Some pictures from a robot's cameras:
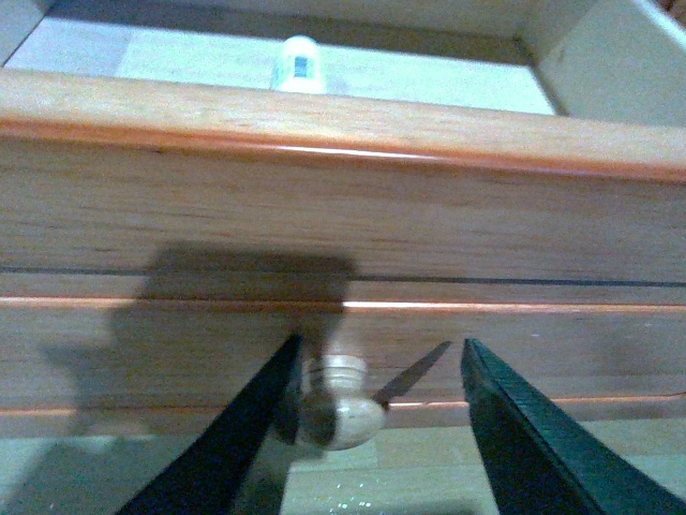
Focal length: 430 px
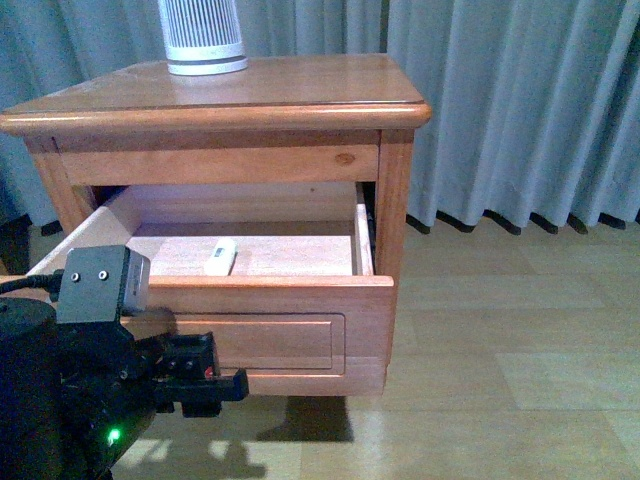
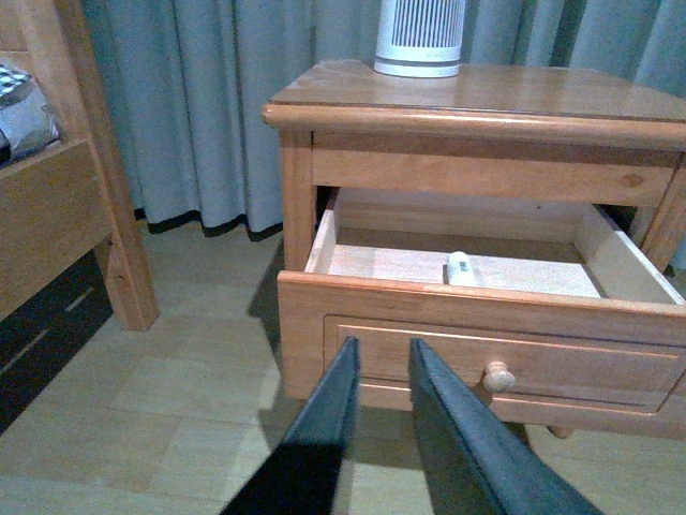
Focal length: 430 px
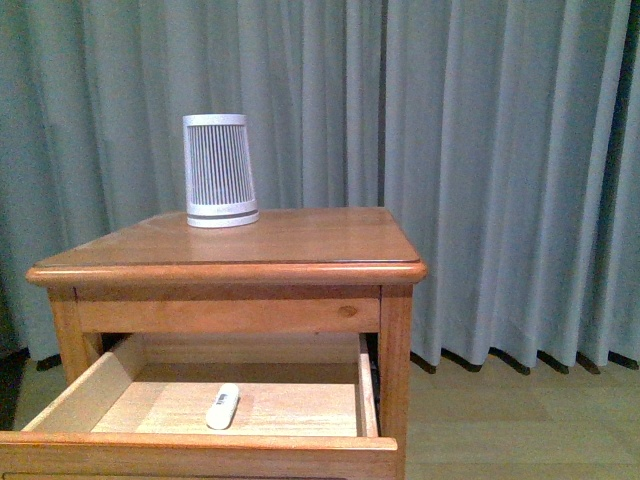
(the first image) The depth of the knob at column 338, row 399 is 10.5 centimeters.
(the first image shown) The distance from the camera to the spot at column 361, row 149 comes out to 6.4 centimeters.
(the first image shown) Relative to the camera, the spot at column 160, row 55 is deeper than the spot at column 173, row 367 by 14.4 centimeters.
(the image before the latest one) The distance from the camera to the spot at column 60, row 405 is 69.5 centimeters.
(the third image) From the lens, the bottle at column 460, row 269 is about 48.8 centimeters away.
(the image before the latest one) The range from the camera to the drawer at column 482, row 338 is 34.2 centimeters.
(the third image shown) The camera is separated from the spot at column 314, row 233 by 52.8 centimeters.
